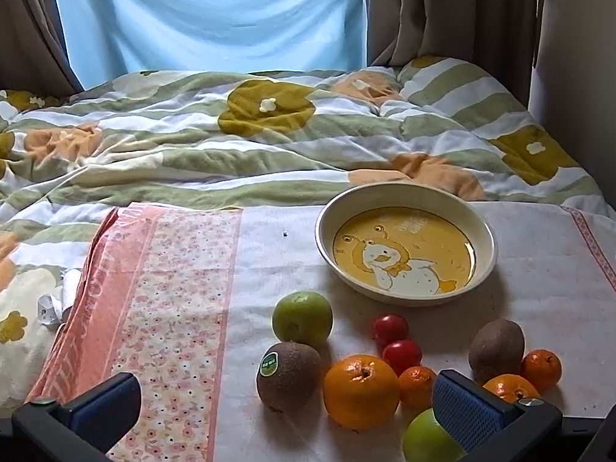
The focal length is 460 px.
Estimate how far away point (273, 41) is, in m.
1.537
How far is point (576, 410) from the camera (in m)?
0.339
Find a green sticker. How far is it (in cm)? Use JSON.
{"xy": [270, 360], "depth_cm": 36.5}
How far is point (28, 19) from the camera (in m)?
1.243
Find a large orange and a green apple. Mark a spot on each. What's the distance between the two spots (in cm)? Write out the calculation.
Large orange: pixel (362, 393), depth ≈ 32.9 cm
Green apple: pixel (301, 316), depth ≈ 39.1 cm
Offset across the image ≈ 6.8 cm
Depth offset = 39.1 − 32.9 = 6.2 cm
Total distance = √(offset across the image² + depth offset²) = √(6.8² + 6.2²) = 9.2 cm
